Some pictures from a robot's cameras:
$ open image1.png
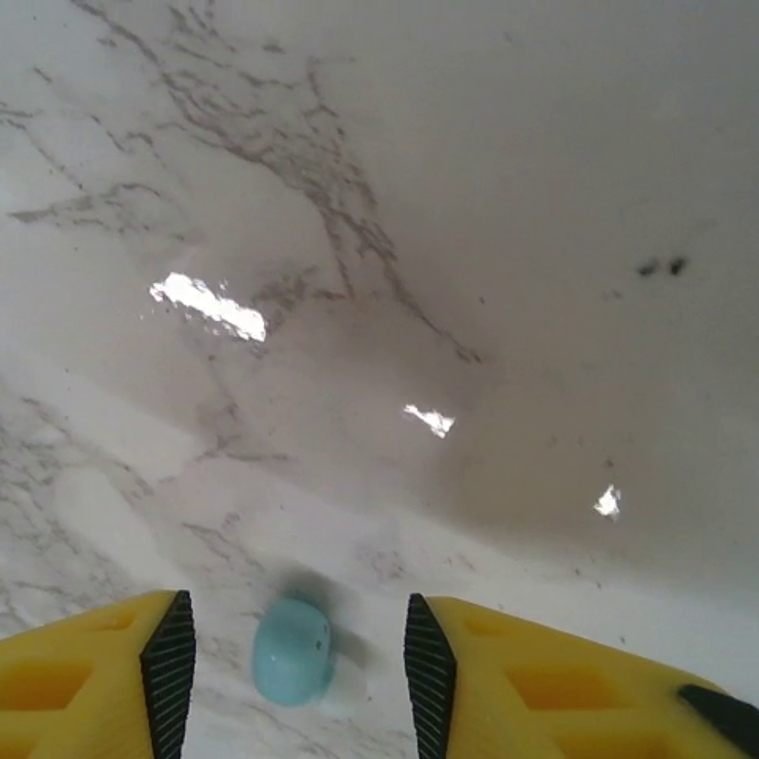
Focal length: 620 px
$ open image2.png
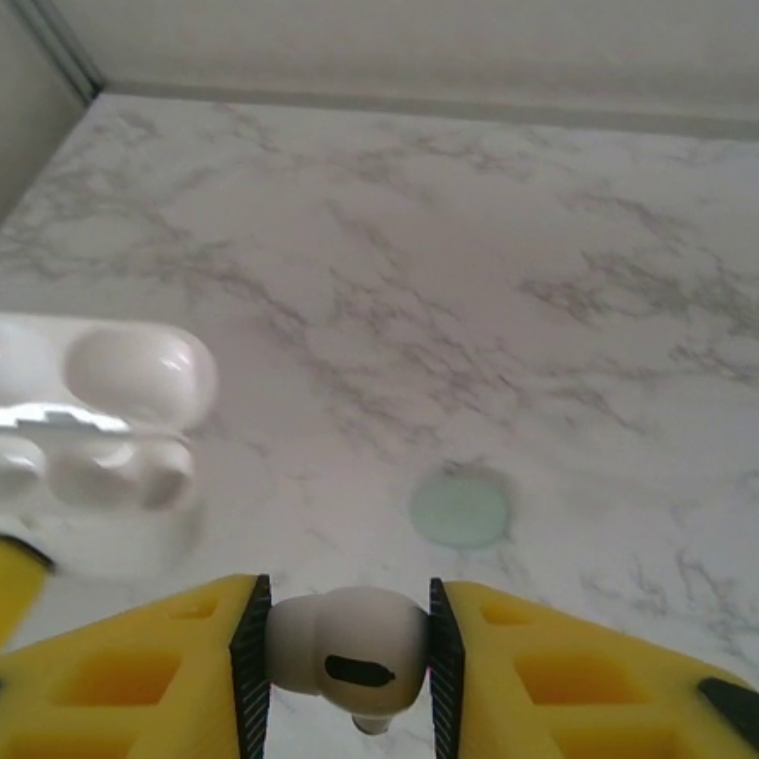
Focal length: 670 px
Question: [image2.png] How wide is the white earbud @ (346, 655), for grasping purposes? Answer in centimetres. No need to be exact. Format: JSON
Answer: {"value_cm": 2}

